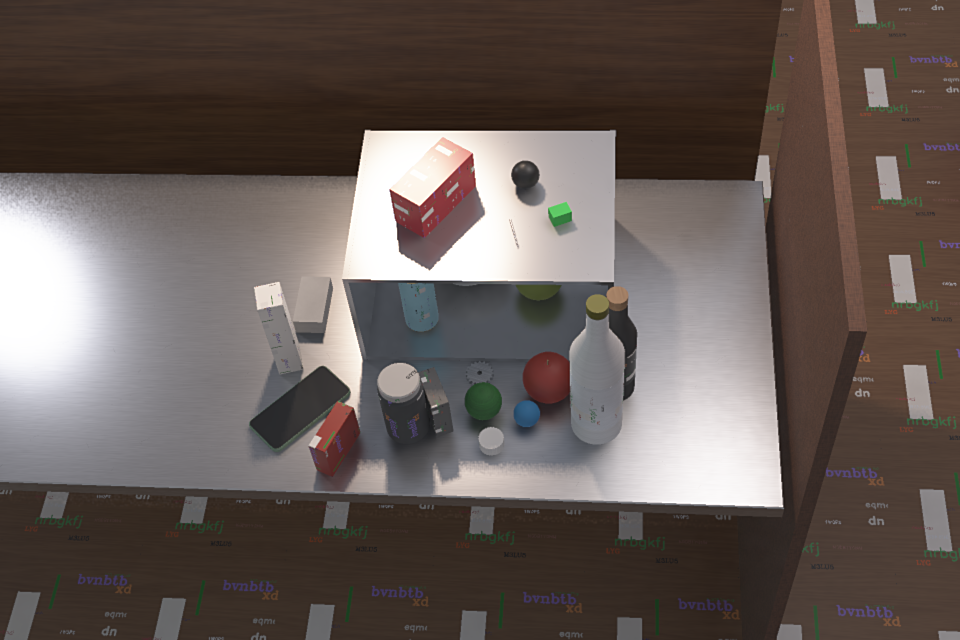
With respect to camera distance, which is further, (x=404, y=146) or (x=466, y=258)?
(x=404, y=146)

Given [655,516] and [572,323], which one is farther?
[655,516]

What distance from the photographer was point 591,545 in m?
2.734

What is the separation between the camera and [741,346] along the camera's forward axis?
204.5 cm

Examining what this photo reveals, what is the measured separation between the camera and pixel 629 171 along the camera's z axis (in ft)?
8.079

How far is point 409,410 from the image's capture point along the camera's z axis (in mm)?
1906

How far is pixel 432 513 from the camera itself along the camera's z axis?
2801 mm

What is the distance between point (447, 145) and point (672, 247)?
1.456 feet

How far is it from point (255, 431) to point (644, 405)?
588mm

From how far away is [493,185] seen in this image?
199.5cm

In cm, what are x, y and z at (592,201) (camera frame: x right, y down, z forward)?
(16.6, -17.5, 196.4)

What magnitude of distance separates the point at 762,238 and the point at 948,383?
96.6 centimetres

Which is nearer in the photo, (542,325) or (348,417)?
(348,417)

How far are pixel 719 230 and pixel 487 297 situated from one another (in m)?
0.401

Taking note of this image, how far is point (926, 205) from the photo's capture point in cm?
319.3

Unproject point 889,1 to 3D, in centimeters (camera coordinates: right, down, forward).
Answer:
(111.4, -86.6, 361.2)

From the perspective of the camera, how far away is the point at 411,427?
1.942 meters
